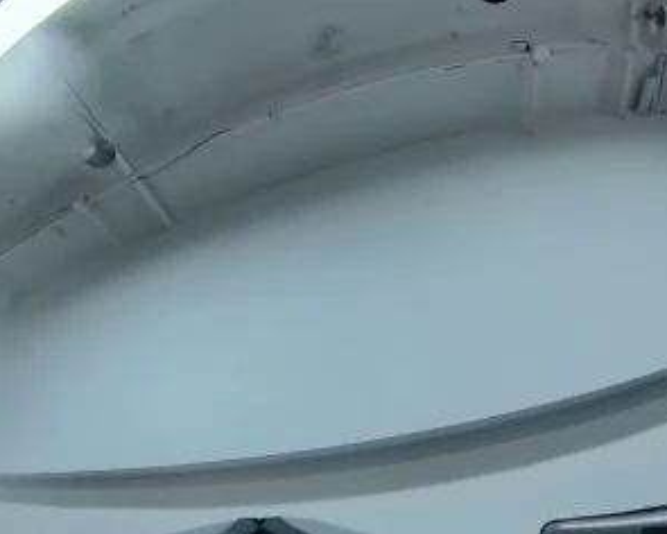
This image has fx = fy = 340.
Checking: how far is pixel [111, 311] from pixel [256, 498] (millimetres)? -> 1454 mm
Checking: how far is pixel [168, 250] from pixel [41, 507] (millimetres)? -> 1776 mm
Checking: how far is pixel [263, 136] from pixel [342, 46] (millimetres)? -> 695 mm
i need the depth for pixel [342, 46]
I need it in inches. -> 76.1 in
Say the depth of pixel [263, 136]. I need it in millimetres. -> 2008 mm
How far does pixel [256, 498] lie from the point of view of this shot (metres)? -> 1.087 m
